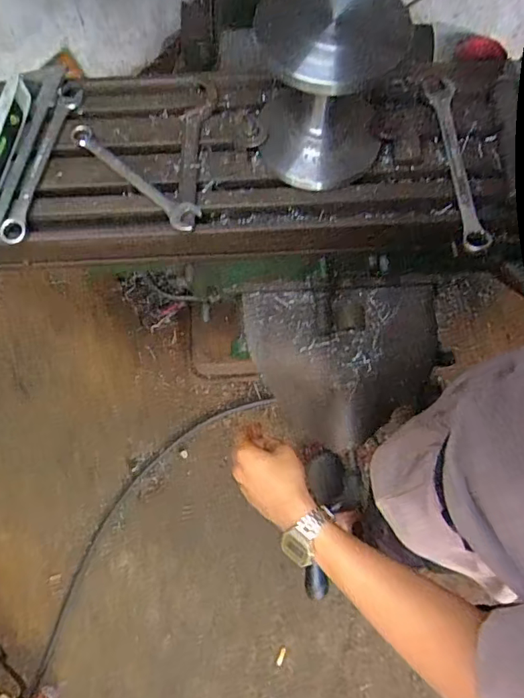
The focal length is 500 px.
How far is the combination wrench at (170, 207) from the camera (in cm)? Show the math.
Edges: (71, 135), (195, 224)
Physical span parallel to the image plane ≈ 20.0 cm
Span in pixels = √((195 - 71)² + (224 - 135)²) = 153 px
Distance from the camera = focal length × physical span / span in pixels = 500 × 20.0 / 153 = 65.4 cm
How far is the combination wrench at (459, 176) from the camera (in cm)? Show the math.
Edges: (436, 80), (480, 251)
Physical span parallel to the image plane ≈ 23.8 cm
Span in pixels = √((480 - 436)² + (251 - 80)²) = 177 px
Distance from the camera = focal length × physical span / span in pixels = 500 × 23.8 / 177 = 67.2 cm
